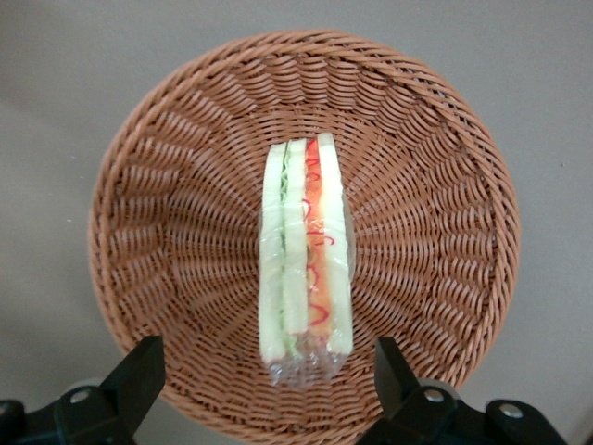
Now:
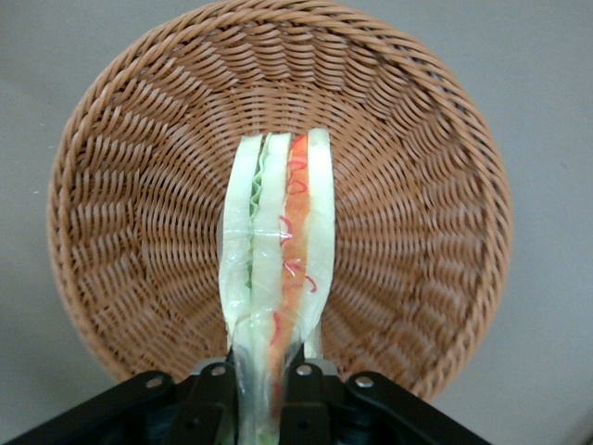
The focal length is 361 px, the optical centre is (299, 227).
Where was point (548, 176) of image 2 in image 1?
[546, 176]
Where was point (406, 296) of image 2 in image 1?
[423, 296]
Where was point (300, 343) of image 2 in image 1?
moved
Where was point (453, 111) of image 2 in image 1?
[459, 125]
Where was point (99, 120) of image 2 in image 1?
[134, 151]
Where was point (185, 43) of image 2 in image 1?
[211, 77]
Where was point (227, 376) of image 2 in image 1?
on the gripper
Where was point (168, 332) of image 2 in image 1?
[201, 344]
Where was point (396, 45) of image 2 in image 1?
[404, 69]
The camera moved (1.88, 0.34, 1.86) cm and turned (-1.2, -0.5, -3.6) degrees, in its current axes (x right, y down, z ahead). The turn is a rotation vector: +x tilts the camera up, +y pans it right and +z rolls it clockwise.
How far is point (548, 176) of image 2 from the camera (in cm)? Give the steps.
Same point in image 1: (546, 176)
Lens distortion: small
Without the rotation = (546, 176) rotated by (1.2, 0.5, 3.6) degrees = (554, 184)
Parallax in y = 184 - 176 = 8 px, too small to triangulate
Estimated depth ≈ 26.7 cm
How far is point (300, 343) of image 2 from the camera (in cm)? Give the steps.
Same point in image 1: it moved, so can't triangulate
Estimated depth ≈ 13.0 cm
